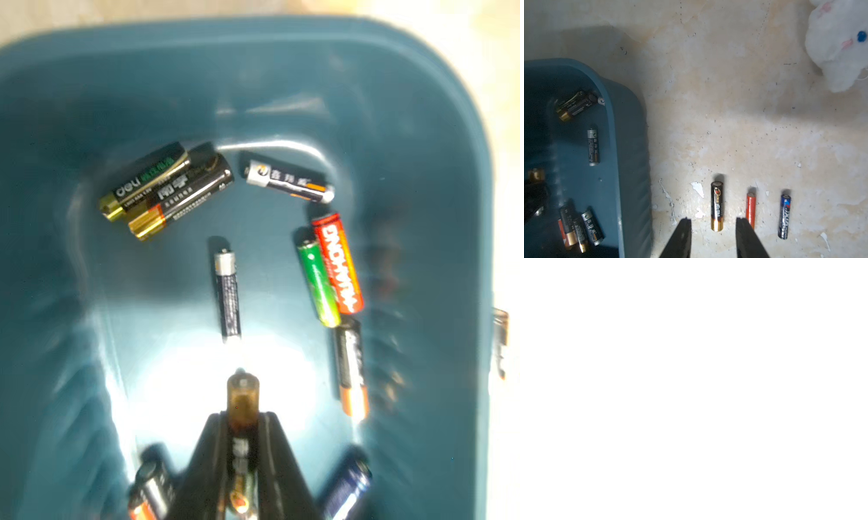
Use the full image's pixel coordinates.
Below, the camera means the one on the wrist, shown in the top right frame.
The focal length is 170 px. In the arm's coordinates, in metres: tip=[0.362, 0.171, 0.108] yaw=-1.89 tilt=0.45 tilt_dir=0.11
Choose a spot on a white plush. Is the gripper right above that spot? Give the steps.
White plush: pixel (862, 36)
Where the gripper would land: (726, 176)
Error right in the picture ≈ 0.100 m
Error up in the picture ≈ 0.115 m
Picture right, in the arm's axes = (cos(yaw), sin(yaw)) = (cos(-1.89), sin(-1.89)) = (-0.314, -0.949)
Picture up, in the arm's axes = (-sin(yaw), cos(yaw)) = (0.949, -0.314)
Move = error right × picture right + error up × picture up = 0.100 × (-0.314, -0.949) + 0.115 × (0.949, -0.314) = (0.078, -0.131) m
Goal = tip + move = (0.362, 0.171) + (0.078, -0.131) = (0.440, 0.040) m
Distance to move = √(0.078² + (-0.131)²) = 0.152 m
Lined up (within 0.02 m)? 0.152 ≥ 0.02, so no
